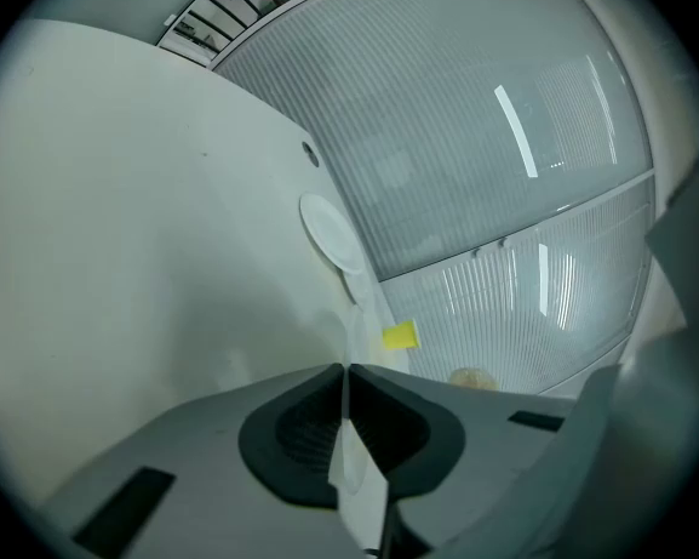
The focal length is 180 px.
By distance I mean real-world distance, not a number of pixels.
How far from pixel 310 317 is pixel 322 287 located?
4.8 cm

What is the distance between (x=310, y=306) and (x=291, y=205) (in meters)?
0.123

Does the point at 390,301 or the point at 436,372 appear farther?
the point at 436,372

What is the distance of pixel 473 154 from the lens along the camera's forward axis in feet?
1.294

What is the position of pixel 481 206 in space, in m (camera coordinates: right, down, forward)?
(0.390, -0.209, 0.450)

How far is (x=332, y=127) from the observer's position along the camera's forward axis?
43.0 cm

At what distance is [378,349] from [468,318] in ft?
1.540

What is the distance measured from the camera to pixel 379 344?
355mm

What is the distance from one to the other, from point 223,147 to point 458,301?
708 millimetres

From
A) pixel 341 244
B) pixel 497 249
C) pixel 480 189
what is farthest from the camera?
pixel 497 249

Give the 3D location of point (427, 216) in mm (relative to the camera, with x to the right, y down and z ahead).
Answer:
(228, -182, 496)

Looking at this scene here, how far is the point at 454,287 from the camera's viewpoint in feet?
1.873

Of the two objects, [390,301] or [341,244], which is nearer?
[341,244]

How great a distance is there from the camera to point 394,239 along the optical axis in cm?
54.3

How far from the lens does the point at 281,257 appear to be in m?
0.162

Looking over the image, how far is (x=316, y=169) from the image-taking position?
0.338 metres

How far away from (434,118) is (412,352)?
2.697 ft

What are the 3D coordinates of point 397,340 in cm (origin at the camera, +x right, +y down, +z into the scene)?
(10.6, 13.2, 38.4)

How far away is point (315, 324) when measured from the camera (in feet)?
0.593

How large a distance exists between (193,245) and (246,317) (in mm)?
56

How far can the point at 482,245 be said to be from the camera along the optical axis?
49.3 centimetres

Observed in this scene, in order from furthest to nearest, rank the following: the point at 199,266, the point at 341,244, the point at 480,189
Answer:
1. the point at 480,189
2. the point at 341,244
3. the point at 199,266
